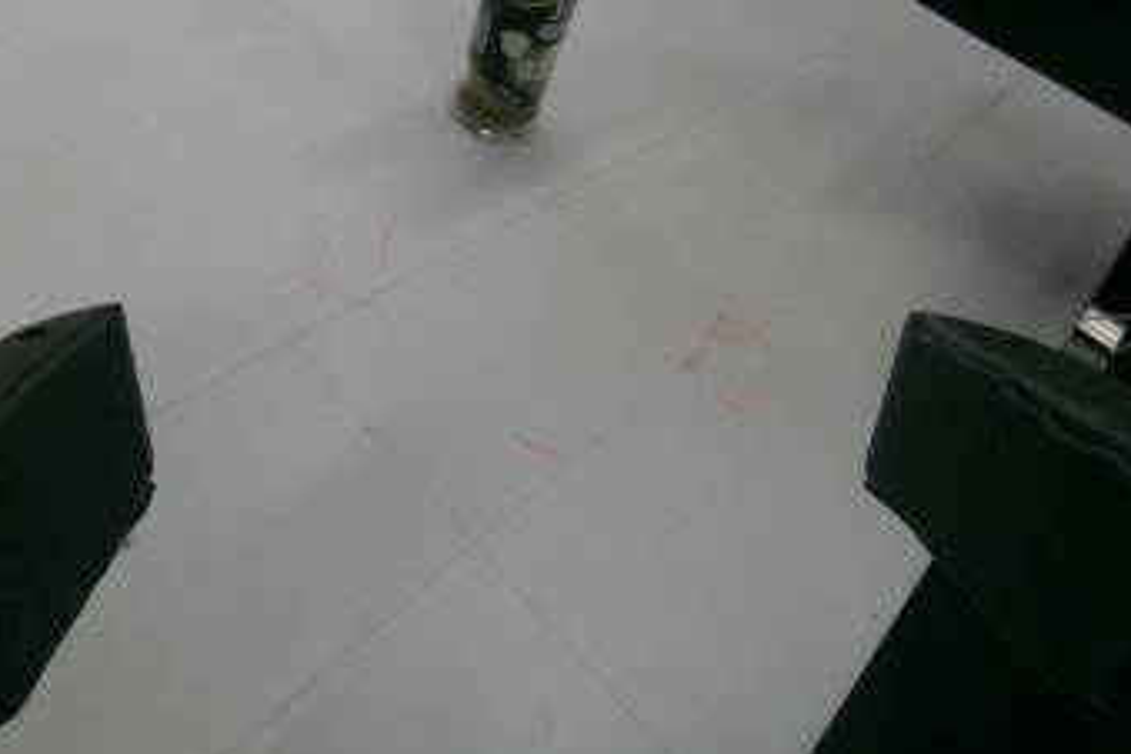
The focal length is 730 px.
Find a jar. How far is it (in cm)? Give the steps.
Position in the image: (515, 61)
Edges: (470, 54), (548, 73)
Span in the image = √((548 − 470)² + (73 − 54)²) = 80 px
Real span ≈ 3.3 cm
Distance from the camera = focal length × real span ÷ span in the image = 730 × 3.3 ÷ 80 = 30.1 cm
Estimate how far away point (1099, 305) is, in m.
0.367
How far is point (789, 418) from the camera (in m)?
0.275
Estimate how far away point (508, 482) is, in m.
0.233
